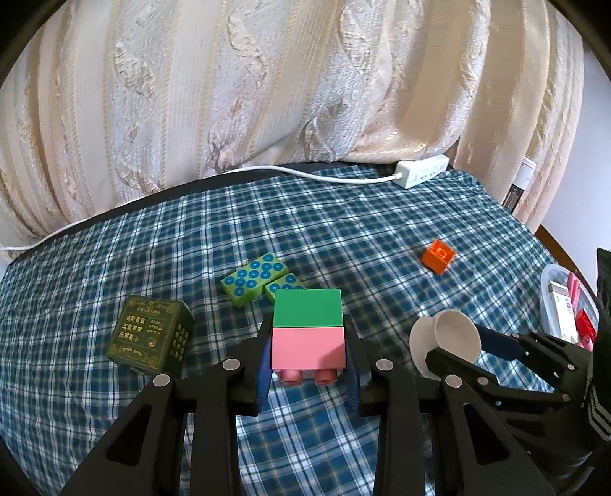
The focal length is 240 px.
How far is the point at (348,66) from where the picture was taken (inches)?
9.0 inches.
Tell me the distance from the viewpoint to the point at (383,136). Give it in inches.
15.4 inches.
As seen in the photo, which lies farther from the camera: the point at (185,385) or the point at (310,410)?
The point at (310,410).
Camera-to-point at (124,264) range (inches)?
9.2 inches.
Can you estimate how far the point at (310,410) is from the point at (185,385) (inches)?
4.5 inches.
